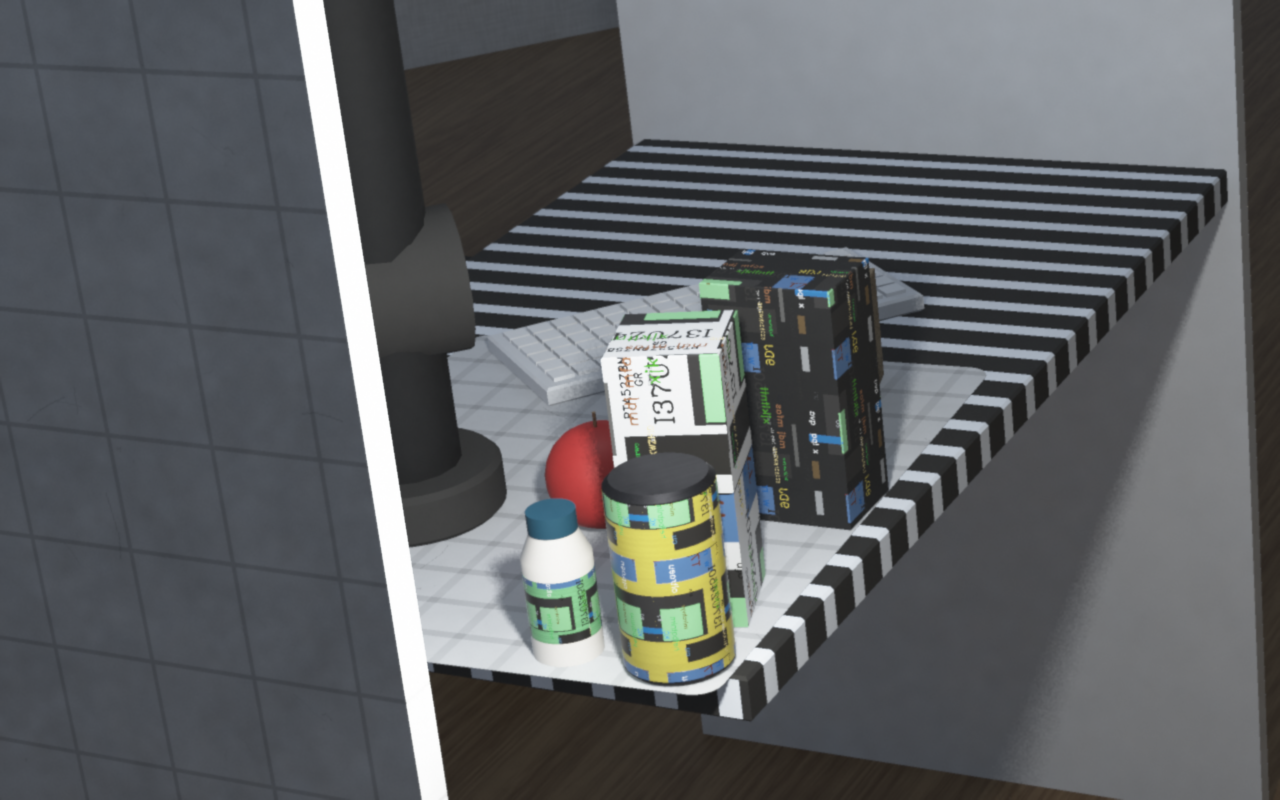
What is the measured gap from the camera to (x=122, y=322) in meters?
1.36

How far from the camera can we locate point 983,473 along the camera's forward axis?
265.7 centimetres

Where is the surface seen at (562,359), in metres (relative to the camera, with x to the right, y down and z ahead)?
(-0.056, -0.030, 2.163)

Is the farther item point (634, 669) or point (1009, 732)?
point (1009, 732)

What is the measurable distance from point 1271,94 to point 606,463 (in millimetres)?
2932

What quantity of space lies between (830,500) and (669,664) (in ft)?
0.72

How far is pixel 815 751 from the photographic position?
9.416ft

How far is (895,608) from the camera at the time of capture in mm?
2760

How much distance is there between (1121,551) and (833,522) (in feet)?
2.63

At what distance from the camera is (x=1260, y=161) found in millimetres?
4311

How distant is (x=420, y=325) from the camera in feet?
6.20

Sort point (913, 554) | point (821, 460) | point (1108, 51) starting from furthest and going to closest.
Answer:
1. point (913, 554)
2. point (1108, 51)
3. point (821, 460)

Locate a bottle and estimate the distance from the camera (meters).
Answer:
(560,586), 1.730 meters

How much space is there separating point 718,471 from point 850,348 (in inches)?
6.49

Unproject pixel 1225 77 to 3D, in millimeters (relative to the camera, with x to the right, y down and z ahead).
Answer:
(474, -261, 2402)

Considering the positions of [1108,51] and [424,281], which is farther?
[1108,51]

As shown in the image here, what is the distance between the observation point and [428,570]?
74.58 inches

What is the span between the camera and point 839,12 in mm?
2544
